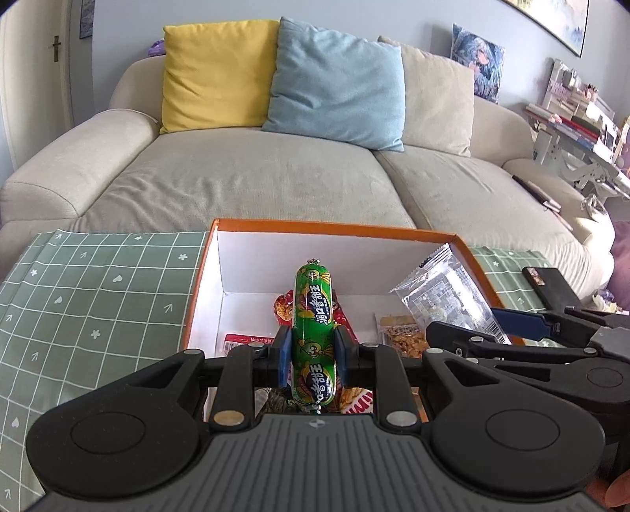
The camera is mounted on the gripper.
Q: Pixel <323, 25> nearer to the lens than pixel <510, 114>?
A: yes
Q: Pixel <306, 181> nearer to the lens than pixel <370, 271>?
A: no
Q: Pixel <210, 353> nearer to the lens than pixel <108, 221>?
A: yes
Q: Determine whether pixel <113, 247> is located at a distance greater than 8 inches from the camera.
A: yes
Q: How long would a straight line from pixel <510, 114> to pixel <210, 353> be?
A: Measured in 3D, the distance from pixel <510, 114> to pixel <210, 353> is 62.6 inches.
